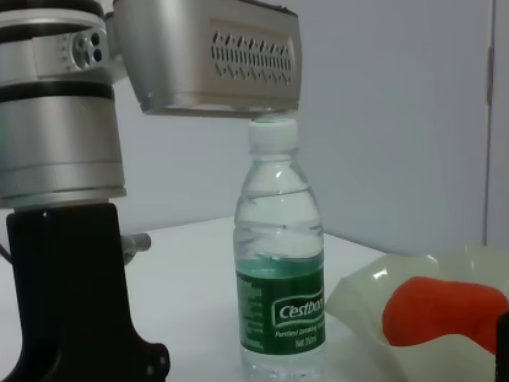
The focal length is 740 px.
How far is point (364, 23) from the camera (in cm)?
77.3
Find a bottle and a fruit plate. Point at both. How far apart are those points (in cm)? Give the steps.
Bottle: at (277, 237), depth ≈ 46.7 cm
Fruit plate: at (449, 372), depth ≈ 43.6 cm
Offset across the image ≈ 12.8 cm
Depth offset = 46.7 - 43.6 = 3.1 cm
Straight-line distance = sqrt(offset across the image^2 + depth offset^2) = sqrt(12.8^2 + 3.1^2) = 13.2 cm
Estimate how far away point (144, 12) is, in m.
0.27
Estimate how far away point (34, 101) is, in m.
0.29
